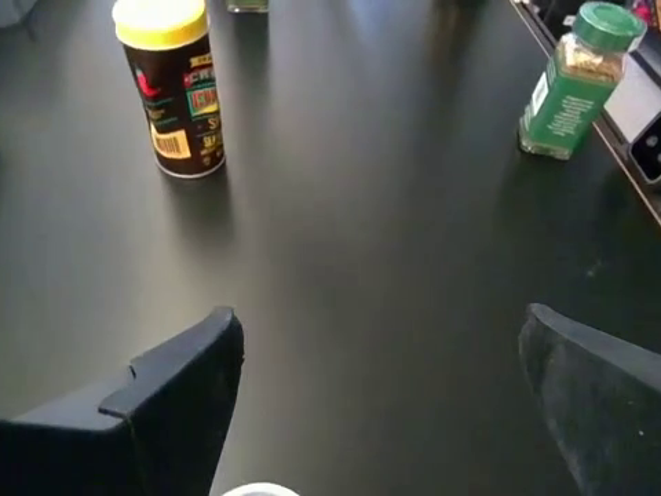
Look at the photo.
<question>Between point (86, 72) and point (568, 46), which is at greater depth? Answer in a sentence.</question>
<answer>Point (86, 72) is deeper.</answer>
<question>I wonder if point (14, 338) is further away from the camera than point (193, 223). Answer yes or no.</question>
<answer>no</answer>
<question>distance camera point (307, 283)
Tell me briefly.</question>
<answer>Somewhere near 10.7 inches.</answer>
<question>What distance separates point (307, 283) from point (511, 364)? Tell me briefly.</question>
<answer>About 5.0 inches, straight-line.</answer>
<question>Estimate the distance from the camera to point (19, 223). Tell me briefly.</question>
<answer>Around 11.0 inches.</answer>
